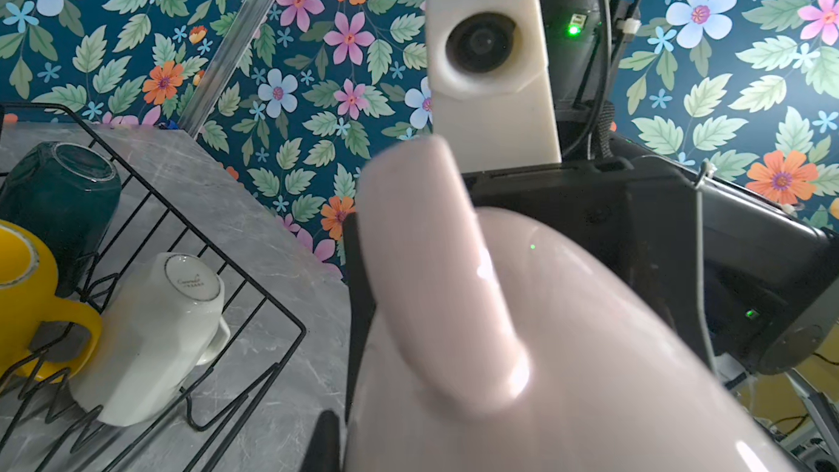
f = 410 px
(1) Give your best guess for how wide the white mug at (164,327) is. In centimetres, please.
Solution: about 7.6 cm
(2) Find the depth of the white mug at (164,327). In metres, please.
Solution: about 0.285 m
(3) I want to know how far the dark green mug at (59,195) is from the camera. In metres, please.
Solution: about 0.306 m
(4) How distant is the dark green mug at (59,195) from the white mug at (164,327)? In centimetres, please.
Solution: about 12.7 cm
